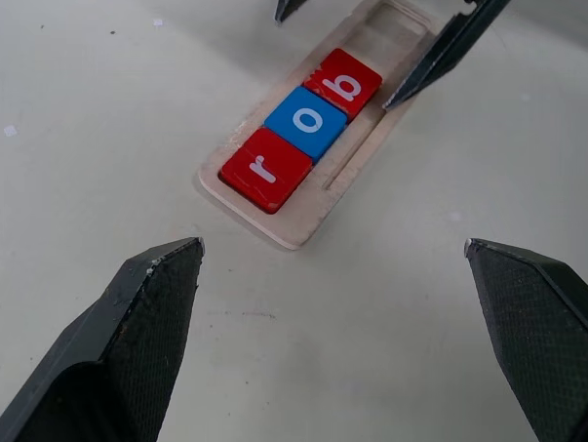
- the tray at (310,218) depth (from camera) (cm): 17.5
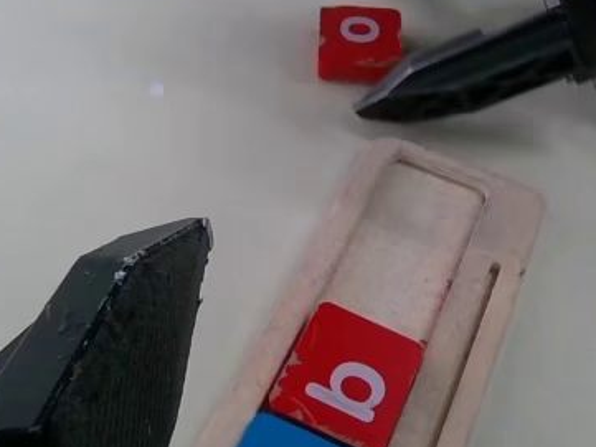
- the wooden tray at (425,230) depth (from camera) (cm): 19.9
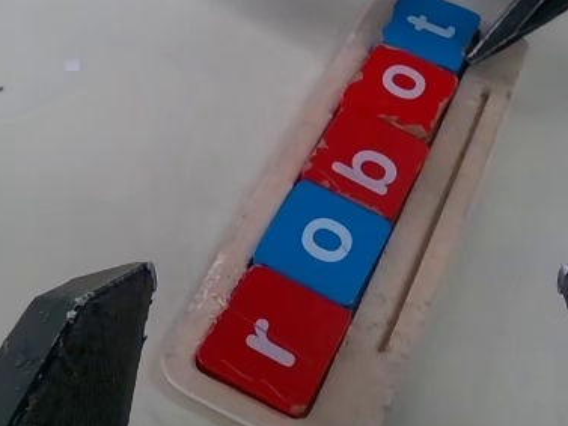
- the wooden tray at (433,262) depth (from camera) (cm): 17.7
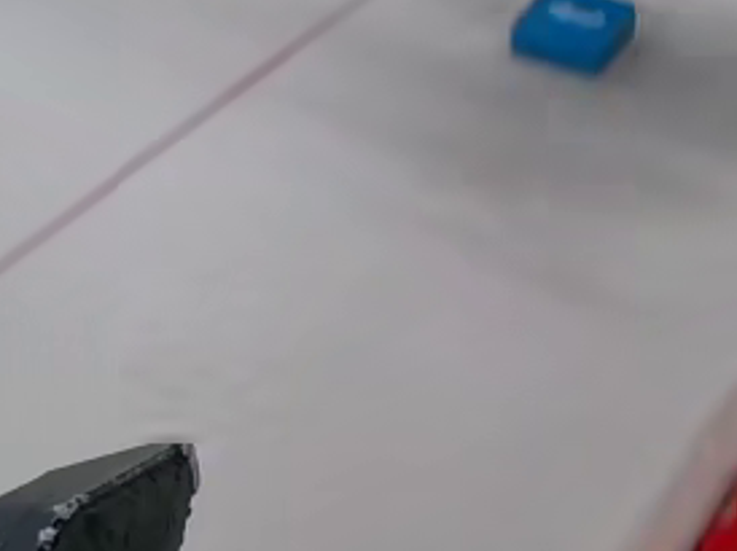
- the point at (289,434) depth (from camera) (cm): 23.8
